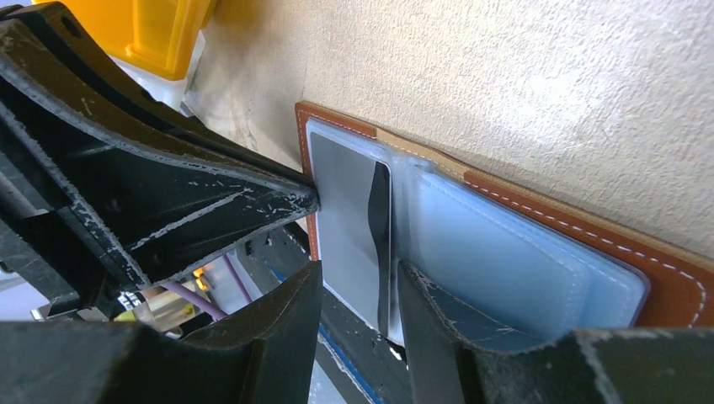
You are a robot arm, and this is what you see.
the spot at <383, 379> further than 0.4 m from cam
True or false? false
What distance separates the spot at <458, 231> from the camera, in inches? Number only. 4.3
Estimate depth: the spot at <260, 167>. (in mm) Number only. 163
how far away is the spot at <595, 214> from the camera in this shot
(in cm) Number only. 8.2
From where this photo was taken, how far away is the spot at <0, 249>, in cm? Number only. 11.3
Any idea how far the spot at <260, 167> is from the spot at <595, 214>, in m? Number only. 0.129
